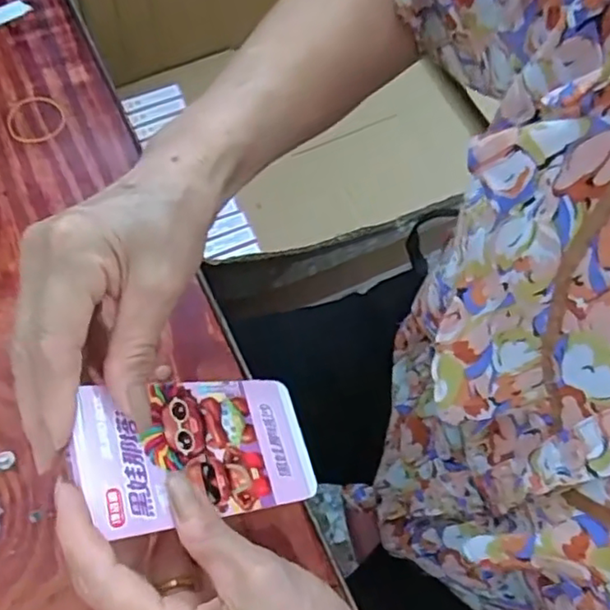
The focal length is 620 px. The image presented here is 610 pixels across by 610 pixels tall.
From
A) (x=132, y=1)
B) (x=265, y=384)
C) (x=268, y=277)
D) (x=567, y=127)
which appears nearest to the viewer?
(x=567, y=127)

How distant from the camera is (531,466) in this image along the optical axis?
289 millimetres

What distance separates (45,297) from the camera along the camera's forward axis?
22.9 centimetres

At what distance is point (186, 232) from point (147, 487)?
0.113m

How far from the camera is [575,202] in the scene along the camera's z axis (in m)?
0.239

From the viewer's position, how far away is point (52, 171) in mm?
469

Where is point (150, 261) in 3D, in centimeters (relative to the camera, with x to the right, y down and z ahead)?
(-6.6, -1.7, 25.7)

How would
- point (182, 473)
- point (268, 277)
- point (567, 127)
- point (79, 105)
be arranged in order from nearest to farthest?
point (567, 127) → point (182, 473) → point (79, 105) → point (268, 277)

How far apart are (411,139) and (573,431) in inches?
15.60

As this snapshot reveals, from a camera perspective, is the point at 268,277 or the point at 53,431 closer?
the point at 53,431

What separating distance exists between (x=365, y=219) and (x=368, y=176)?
0.131 feet

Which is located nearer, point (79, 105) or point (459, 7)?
point (459, 7)

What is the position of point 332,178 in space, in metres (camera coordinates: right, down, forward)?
(0.022, -0.113, 0.593)

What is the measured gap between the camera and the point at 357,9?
0.345 metres

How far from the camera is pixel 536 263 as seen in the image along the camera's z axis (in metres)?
0.255

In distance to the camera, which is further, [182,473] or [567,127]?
[182,473]

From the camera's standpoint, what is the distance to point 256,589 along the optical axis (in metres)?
0.225

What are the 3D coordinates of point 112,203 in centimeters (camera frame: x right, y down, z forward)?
(-8.1, -4.1, 25.5)

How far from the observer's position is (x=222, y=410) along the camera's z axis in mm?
298

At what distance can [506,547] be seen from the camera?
27.6 centimetres

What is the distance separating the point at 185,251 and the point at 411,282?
1.111 ft

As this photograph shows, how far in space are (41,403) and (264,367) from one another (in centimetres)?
32.8

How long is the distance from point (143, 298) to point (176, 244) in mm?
30
